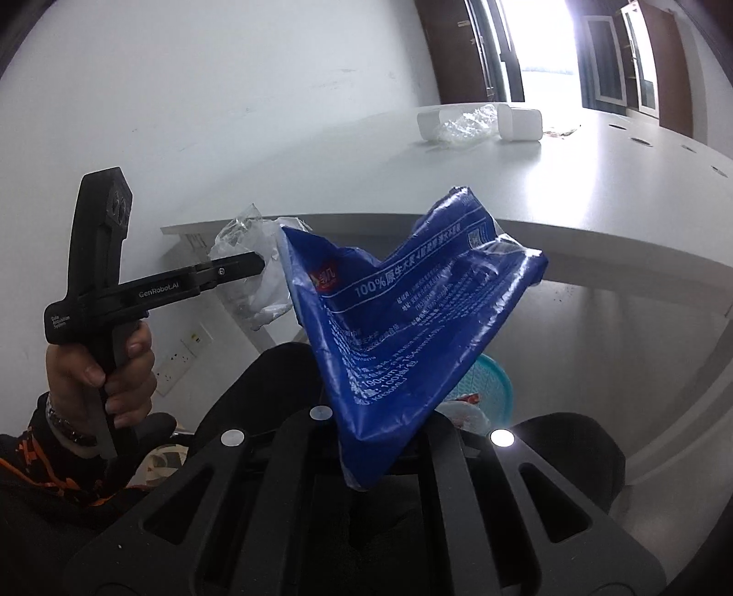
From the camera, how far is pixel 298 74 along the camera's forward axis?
2.766 feet

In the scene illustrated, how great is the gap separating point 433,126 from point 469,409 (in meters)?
0.656

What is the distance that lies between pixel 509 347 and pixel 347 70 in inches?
55.40

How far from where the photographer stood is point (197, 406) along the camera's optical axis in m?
0.741

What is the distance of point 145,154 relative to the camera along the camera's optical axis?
1.662ft

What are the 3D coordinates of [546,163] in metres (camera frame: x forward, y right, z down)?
(0.263, 0.219, -0.152)

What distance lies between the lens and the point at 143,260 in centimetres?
57.6

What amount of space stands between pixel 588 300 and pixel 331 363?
4.257ft

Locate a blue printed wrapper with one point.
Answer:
[403,321]

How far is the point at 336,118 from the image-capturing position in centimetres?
107.7

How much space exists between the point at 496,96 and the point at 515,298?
3228 mm

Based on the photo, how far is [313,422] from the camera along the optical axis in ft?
0.246

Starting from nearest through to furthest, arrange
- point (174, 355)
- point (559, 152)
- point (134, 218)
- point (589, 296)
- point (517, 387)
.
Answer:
point (559, 152) → point (134, 218) → point (174, 355) → point (517, 387) → point (589, 296)

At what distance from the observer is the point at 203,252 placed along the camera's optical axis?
1.836 ft

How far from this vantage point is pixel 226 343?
32.28 inches

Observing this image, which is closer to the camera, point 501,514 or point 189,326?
point 501,514

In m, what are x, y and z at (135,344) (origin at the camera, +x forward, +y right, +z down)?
(0.134, -0.147, 0.035)

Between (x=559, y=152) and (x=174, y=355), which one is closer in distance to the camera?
(x=559, y=152)
